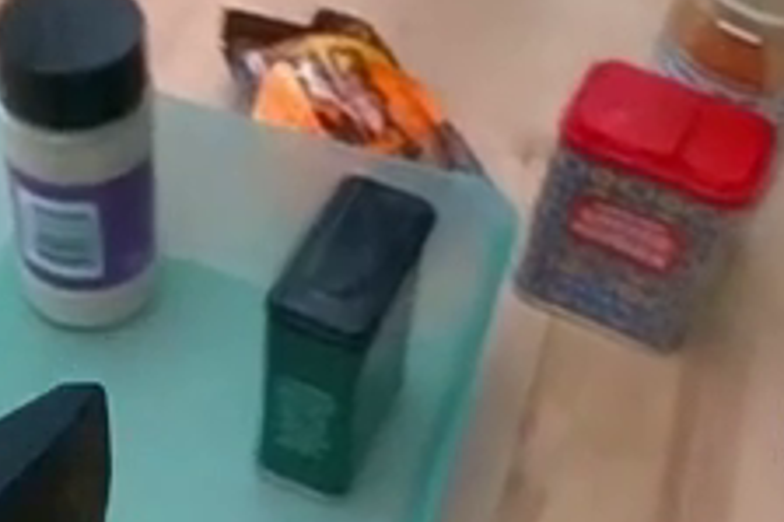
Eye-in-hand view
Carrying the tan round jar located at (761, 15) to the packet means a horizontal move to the left in the frame.
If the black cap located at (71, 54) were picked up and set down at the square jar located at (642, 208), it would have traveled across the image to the right.
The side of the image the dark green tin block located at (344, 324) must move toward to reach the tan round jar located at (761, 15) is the right.
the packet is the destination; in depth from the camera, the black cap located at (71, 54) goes farther
